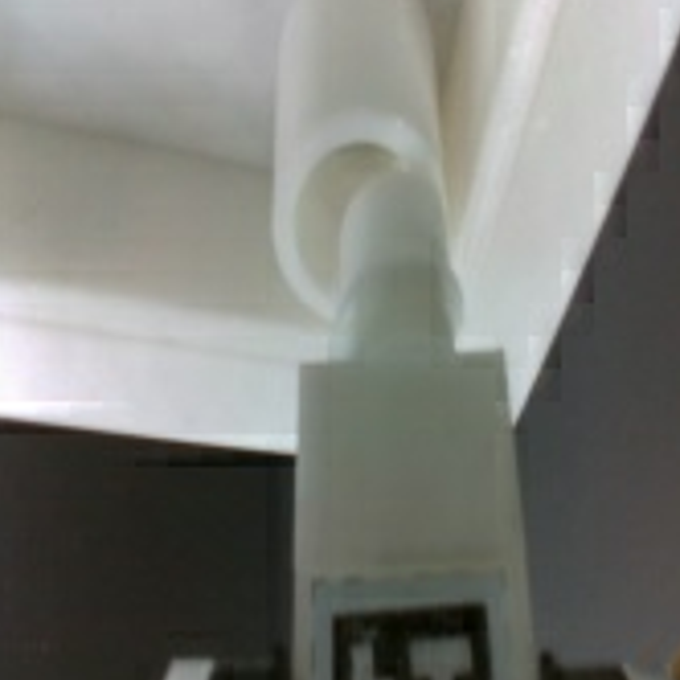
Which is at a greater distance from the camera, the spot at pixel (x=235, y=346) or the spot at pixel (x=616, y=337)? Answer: spot at pixel (x=616, y=337)
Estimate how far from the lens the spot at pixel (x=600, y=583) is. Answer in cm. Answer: 25.9
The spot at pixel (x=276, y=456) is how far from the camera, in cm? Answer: 21.1
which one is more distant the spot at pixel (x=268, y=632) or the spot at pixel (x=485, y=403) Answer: spot at pixel (x=268, y=632)
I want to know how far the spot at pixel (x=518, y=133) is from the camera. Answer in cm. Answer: 11.2
